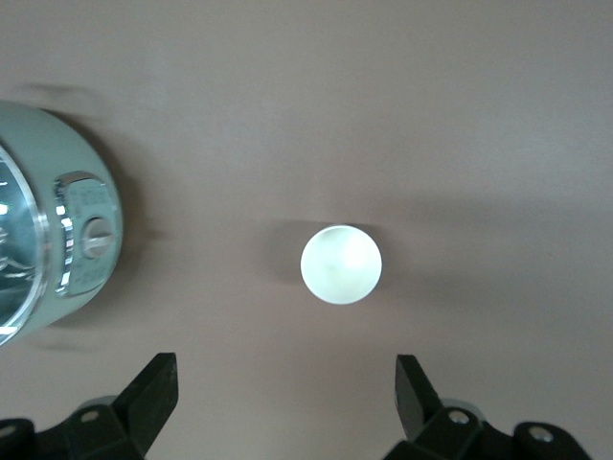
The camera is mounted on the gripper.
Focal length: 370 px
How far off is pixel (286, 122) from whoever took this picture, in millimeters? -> 414mm
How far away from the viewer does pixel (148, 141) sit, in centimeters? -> 42.5cm
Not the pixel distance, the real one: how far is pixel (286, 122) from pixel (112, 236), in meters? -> 0.220m
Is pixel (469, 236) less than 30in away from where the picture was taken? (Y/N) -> Y
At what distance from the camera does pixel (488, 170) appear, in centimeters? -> 41.4cm
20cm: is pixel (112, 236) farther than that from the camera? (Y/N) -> Y
